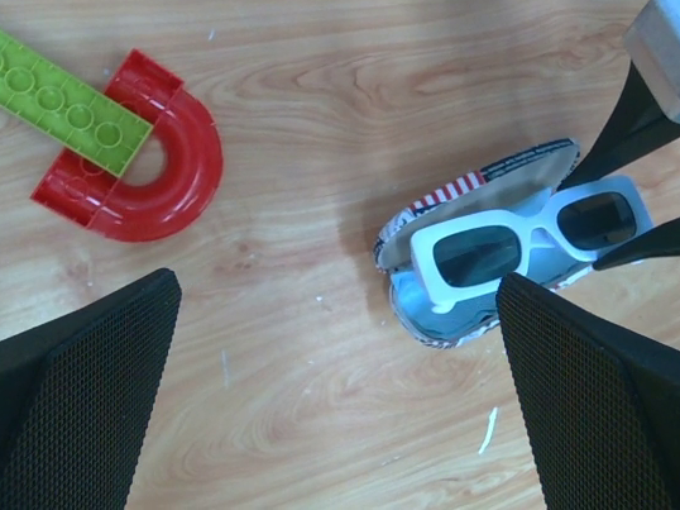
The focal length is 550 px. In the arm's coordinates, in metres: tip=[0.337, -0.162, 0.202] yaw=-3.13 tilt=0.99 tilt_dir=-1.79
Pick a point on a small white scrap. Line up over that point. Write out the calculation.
Small white scrap: pixel (493, 415)
Spot straight below the gripper: (231, 264)
Offset right in the picture ≈ 0.191 m
Offset up in the picture ≈ -0.105 m
Picture right, in the arm's axes = (cos(yaw), sin(yaw)) = (cos(-3.13), sin(-3.13)) = (-1.000, -0.012)
Picture up, in the arm's axes = (-sin(yaw), cos(yaw)) = (0.012, -1.000)
Move = offset right × picture right + offset up × picture up = 0.191 × (-1.000, -0.012) + (-0.105) × (0.012, -1.000) = (-0.192, 0.103) m
Goal = tip + move = (0.337, -0.162) + (-0.192, 0.103) = (0.145, -0.059) m
Length of the move = √((-0.192)² + 0.103²) = 0.218 m
Lined up before the move (within 0.02 m)? 0.218 ≥ 0.02, so no
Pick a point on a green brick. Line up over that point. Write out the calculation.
Green brick: pixel (5, 72)
Spot straight below the gripper: (231, 264)
Offset right in the picture ≈ -0.120 m
Offset up in the picture ≈ 0.092 m
Picture right, in the arm's axes = (cos(yaw), sin(yaw)) = (cos(-3.13), sin(-3.13)) = (-1.000, -0.012)
Picture up, in the arm's axes = (-sin(yaw), cos(yaw)) = (0.012, -1.000)
Move = offset right × picture right + offset up × picture up = -0.120 × (-1.000, -0.012) + 0.092 × (0.012, -1.000) = (0.121, -0.091) m
Goal = tip + move = (0.337, -0.162) + (0.121, -0.091) = (0.458, -0.253) m
Length of the move = √(0.121² + (-0.091)²) = 0.151 m
Lined up before the move (within 0.02 m)? 0.151 ≥ 0.02, so no
